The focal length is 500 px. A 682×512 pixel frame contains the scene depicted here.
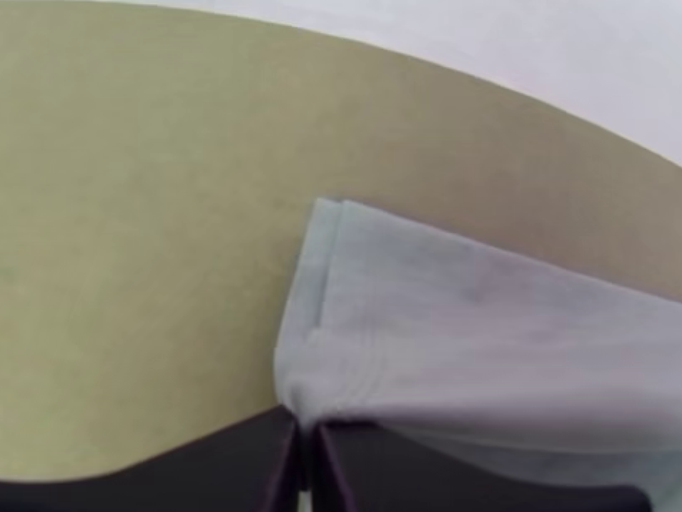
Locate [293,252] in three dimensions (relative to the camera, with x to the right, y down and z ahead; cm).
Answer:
(-1.8, -0.1, 18.7)

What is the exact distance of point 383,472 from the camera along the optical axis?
0.194ft

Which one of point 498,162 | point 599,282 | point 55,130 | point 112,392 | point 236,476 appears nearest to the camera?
point 236,476

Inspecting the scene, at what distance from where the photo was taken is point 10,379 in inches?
5.26

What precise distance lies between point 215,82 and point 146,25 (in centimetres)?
6.9

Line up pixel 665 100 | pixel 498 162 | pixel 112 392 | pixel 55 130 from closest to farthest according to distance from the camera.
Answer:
pixel 112 392
pixel 55 130
pixel 498 162
pixel 665 100

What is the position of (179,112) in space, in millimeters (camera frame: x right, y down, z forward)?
(-73, -67, 213)

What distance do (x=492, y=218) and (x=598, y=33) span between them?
16.9 cm

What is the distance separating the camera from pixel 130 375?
0.483ft

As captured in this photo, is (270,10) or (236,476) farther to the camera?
(270,10)

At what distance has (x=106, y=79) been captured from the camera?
0.704ft

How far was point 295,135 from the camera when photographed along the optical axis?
0.221 meters

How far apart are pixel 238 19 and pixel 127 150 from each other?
121 mm

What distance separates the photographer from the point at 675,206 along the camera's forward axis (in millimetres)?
288

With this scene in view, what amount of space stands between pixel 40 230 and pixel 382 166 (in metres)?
0.149

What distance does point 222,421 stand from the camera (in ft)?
0.484

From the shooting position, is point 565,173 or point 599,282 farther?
point 565,173

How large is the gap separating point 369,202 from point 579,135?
0.176 m

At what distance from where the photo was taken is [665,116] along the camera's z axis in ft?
1.024

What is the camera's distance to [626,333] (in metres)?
0.206

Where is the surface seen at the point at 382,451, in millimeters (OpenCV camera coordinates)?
(7, 29, 70)

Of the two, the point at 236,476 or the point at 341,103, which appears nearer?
the point at 236,476

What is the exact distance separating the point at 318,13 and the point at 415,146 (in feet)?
0.374
